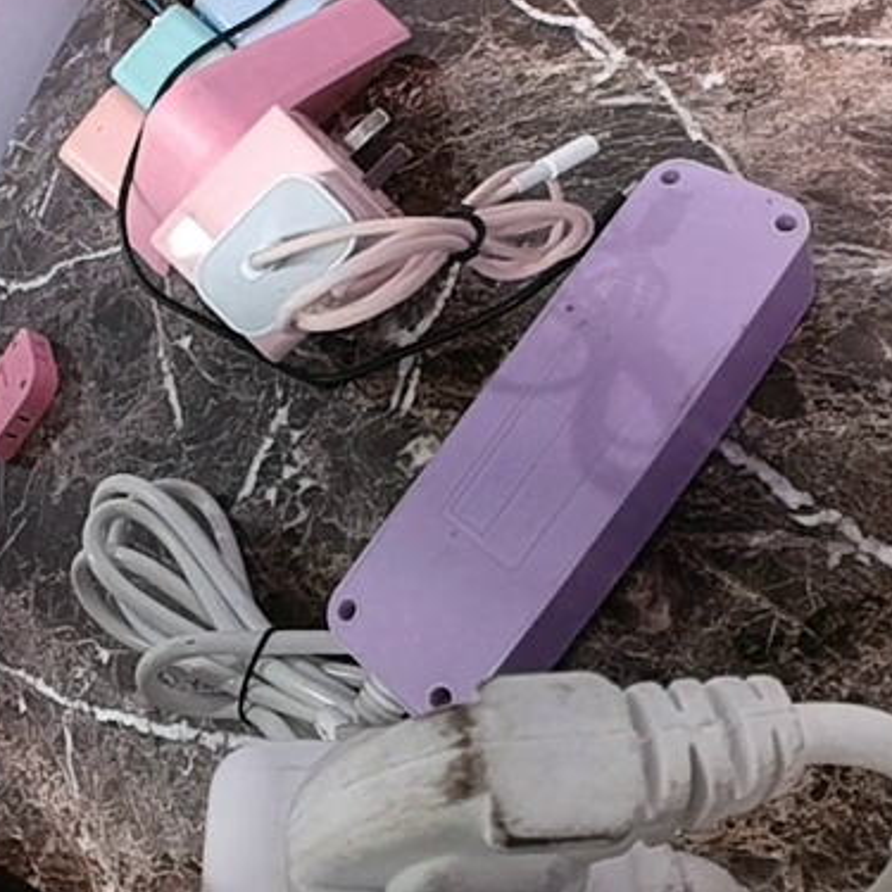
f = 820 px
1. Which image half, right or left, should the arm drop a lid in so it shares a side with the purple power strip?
Right
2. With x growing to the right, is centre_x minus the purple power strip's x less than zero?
Yes
